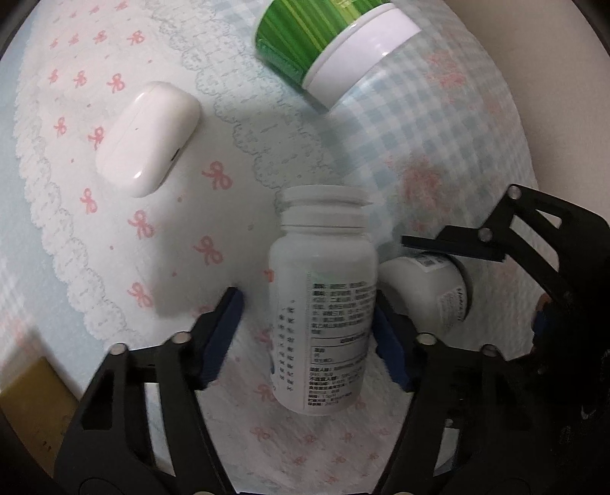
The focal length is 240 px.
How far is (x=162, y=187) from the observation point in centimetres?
10.1

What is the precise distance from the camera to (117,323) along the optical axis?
0.096m

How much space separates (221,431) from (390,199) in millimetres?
193

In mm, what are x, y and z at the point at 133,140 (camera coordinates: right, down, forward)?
(-91, -51, 92)

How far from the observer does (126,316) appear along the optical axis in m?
0.098

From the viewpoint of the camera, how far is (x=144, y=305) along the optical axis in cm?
10.1

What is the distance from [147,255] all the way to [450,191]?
0.196 metres

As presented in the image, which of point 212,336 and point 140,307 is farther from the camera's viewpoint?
point 140,307

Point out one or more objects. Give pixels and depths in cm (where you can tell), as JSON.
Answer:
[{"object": "white lid", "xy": [328, 50]}, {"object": "tall white pill bottle", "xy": [324, 305], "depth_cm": 8.4}, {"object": "white earbud case", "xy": [147, 139], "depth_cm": 9.5}]

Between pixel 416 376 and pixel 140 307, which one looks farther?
pixel 140 307

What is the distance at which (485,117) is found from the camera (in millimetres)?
161

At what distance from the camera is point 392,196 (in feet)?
0.436

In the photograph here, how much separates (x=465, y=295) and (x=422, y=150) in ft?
0.318

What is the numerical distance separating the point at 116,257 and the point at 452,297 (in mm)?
175

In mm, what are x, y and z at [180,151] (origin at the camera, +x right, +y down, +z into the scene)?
(-63, -43, 102)

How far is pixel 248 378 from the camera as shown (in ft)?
0.387

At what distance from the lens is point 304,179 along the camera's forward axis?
11.9cm

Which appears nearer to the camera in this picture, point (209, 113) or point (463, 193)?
point (209, 113)
